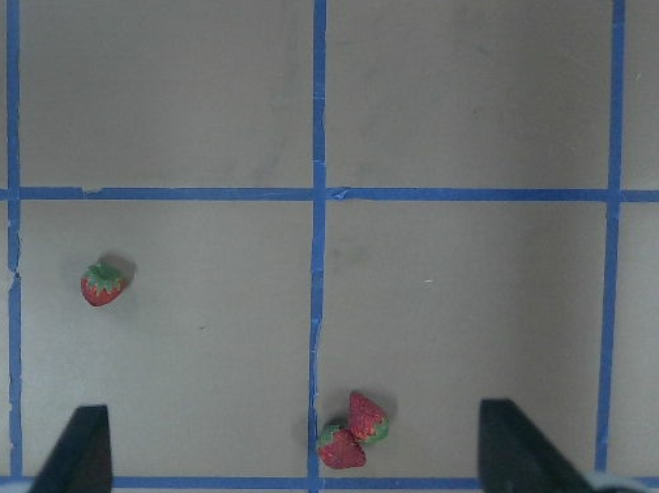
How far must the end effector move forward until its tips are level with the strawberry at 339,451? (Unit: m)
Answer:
0.29m along the approach axis.
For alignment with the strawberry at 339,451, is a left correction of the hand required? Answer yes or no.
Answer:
no
